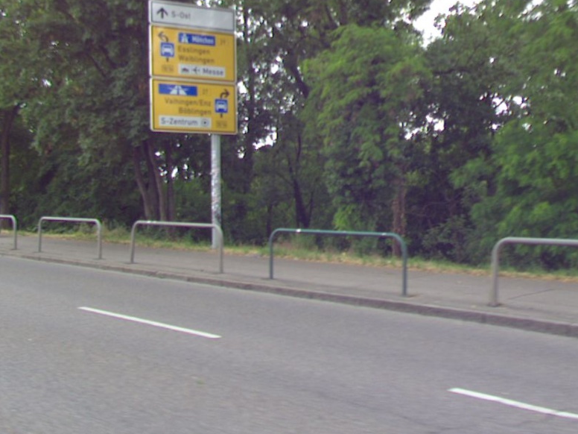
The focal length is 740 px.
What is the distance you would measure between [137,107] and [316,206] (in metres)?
27.8

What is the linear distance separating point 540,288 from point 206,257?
839 centimetres

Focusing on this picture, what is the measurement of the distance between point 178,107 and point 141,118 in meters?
2.02

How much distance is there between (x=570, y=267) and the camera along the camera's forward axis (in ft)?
48.9

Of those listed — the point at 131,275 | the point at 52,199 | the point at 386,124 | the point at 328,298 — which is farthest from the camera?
the point at 52,199

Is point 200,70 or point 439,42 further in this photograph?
point 439,42

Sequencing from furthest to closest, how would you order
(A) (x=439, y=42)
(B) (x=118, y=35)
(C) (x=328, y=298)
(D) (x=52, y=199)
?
(D) (x=52, y=199) > (A) (x=439, y=42) > (B) (x=118, y=35) > (C) (x=328, y=298)

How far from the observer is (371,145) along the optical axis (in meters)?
15.8

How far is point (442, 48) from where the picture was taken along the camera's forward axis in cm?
2523

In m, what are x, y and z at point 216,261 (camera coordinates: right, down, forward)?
(-1.54, 0.92, 16.27)

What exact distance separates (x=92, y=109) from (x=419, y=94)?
9.92m

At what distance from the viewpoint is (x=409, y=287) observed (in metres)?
11.4

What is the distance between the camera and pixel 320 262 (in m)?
15.4

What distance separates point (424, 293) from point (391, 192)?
264 inches

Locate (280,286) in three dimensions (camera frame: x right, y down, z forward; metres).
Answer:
(-0.12, 1.09, 12.05)

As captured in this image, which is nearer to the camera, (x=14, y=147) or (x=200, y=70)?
(x=200, y=70)

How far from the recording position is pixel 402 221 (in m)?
20.4

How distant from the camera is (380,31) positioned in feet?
52.4

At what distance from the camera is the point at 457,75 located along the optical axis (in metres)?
25.8

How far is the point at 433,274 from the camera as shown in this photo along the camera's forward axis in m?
13.0

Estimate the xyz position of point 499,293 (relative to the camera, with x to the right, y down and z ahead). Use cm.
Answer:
(303, 107, 1056)

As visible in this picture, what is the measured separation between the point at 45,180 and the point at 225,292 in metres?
27.2

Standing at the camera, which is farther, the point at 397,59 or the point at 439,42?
the point at 439,42
